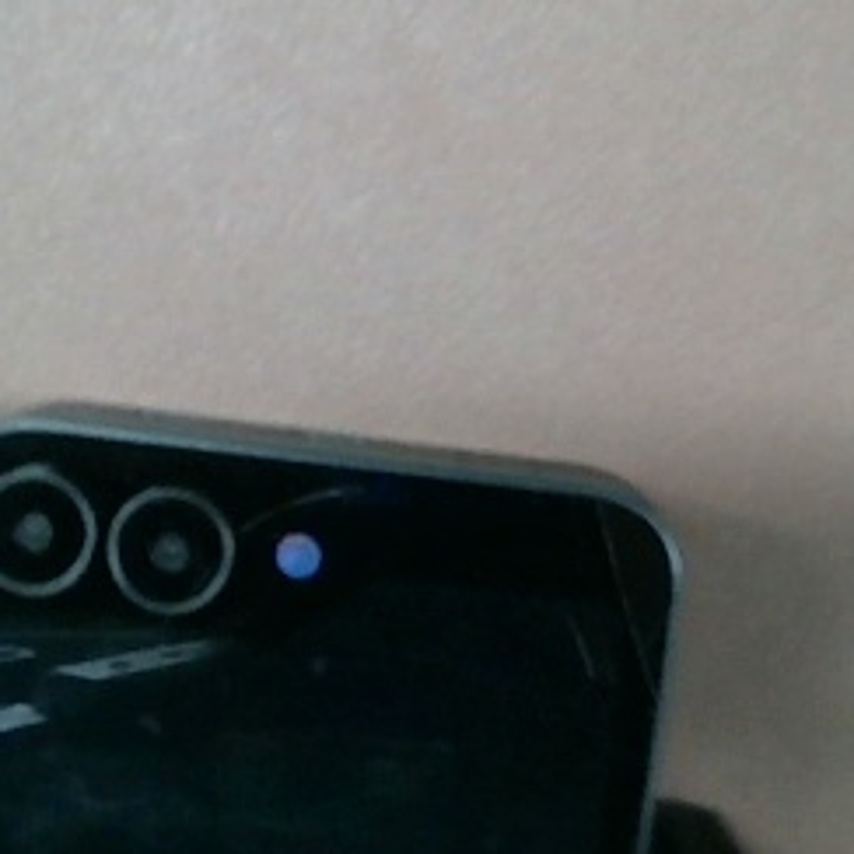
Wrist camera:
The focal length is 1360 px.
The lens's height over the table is 14.2 centimeters.
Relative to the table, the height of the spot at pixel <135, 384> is 0.0 centimeters.
